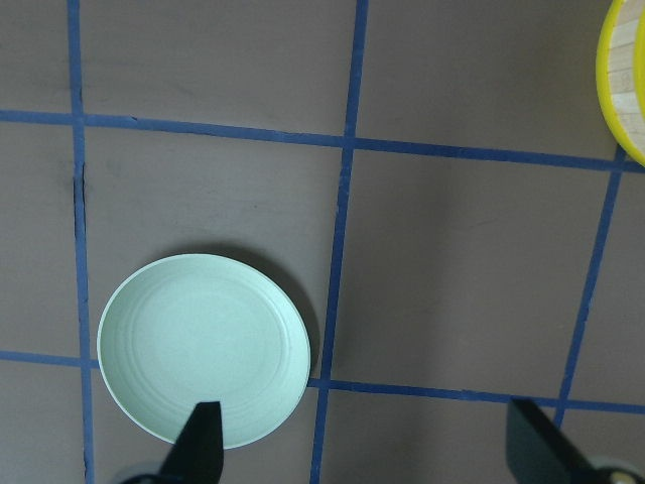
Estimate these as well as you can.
does the camera sit more than 200mm from the surface at (33, 211)
True or false? true
does the camera sit more than 920mm from the surface at (94, 232)
True or false? false
does the camera sit more than 200mm from the surface at (131, 119)
True or false? true
does the camera sit more than 320mm from the surface at (174, 416)
True or false? true
does the camera sit more than 800mm from the surface at (312, 29)
True or false? false
does the camera sit more than 800mm from the surface at (108, 228)
True or false? false
Where along the depth axis is the surface at (307, 163), counting from the camera? ~419mm
